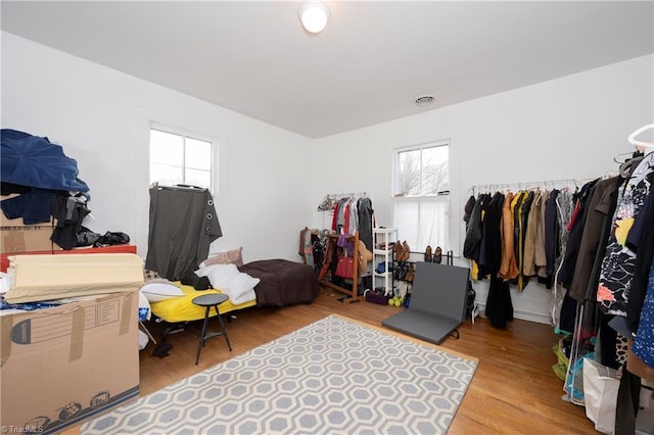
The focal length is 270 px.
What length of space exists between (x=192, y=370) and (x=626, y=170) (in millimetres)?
3112

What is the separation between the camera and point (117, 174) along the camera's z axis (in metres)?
2.83

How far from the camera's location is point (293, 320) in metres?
3.11

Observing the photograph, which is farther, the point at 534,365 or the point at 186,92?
the point at 186,92

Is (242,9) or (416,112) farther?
(416,112)

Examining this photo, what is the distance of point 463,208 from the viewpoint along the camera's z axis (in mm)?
3521

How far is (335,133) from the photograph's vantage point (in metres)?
4.85

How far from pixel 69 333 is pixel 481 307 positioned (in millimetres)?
3910

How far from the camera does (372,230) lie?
398cm

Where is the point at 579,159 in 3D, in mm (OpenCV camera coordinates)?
(2655, -606, 2809)

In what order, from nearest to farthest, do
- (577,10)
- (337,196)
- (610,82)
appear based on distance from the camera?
(577,10) → (610,82) → (337,196)

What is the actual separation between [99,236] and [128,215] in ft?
1.50

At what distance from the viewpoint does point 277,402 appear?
5.69ft

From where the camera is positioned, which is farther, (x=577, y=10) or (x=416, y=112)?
(x=416, y=112)

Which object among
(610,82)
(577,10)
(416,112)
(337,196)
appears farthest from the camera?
(337,196)

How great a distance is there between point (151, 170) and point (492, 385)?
3949 millimetres

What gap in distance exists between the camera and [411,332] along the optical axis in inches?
104

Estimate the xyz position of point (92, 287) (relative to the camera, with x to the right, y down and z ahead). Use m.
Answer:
(-1.45, 0.43, 1.65)

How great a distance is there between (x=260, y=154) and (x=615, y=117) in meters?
4.24

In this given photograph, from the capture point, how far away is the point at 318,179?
5.16m

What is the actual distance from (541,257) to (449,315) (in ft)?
3.54

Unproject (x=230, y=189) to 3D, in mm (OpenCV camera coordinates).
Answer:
(-1391, -405, 3854)

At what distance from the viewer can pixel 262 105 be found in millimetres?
3678
